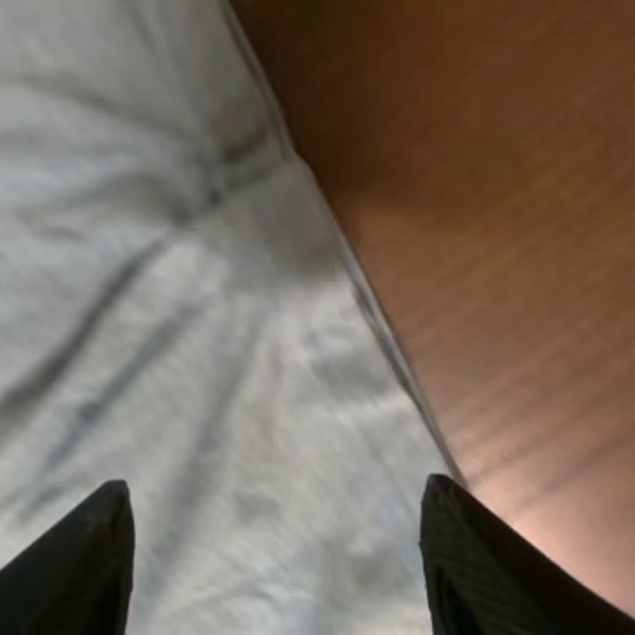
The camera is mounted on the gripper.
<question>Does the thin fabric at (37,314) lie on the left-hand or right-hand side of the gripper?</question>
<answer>left</answer>
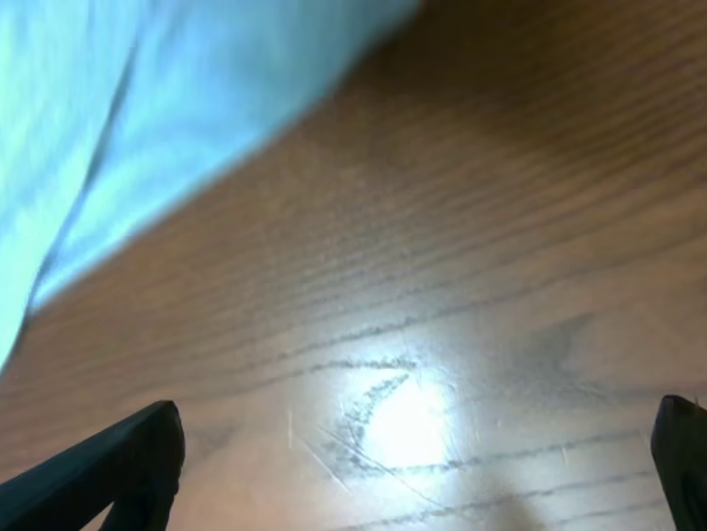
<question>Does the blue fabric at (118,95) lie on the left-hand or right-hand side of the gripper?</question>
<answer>left</answer>
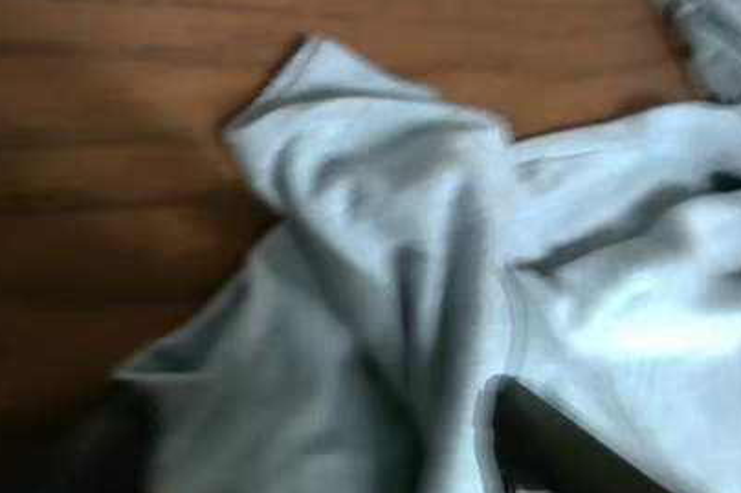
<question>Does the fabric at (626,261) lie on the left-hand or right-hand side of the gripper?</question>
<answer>right</answer>
